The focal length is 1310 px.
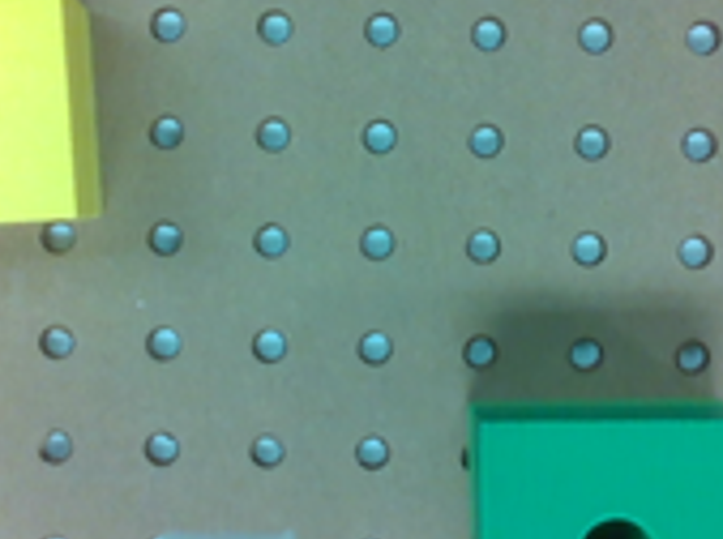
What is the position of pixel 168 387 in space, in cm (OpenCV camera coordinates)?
(-4.5, 2.7, 30.5)

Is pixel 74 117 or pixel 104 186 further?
pixel 104 186

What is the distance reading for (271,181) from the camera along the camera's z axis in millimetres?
301

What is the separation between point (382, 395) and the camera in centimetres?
30.5

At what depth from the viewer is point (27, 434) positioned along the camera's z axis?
30.5 cm

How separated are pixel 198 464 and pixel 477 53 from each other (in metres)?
0.115

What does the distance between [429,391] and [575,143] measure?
2.62 inches

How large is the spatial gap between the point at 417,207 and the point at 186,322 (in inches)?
2.35

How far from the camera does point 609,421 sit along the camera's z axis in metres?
0.276

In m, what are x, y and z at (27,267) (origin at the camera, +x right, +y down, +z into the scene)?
(-0.077, -0.001, 0.302)

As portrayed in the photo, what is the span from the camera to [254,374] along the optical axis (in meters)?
0.305

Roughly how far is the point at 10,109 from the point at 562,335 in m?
0.133

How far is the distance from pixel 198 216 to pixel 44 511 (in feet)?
0.254

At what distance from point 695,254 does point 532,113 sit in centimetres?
5.0

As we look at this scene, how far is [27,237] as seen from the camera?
0.302m

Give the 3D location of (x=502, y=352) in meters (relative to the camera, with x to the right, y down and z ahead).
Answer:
(0.033, 0.019, 0.305)

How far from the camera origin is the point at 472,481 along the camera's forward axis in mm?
290

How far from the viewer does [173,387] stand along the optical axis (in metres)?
0.305

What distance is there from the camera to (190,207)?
30.1 centimetres

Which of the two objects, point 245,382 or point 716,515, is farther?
point 245,382

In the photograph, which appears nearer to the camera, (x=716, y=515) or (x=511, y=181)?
(x=716, y=515)
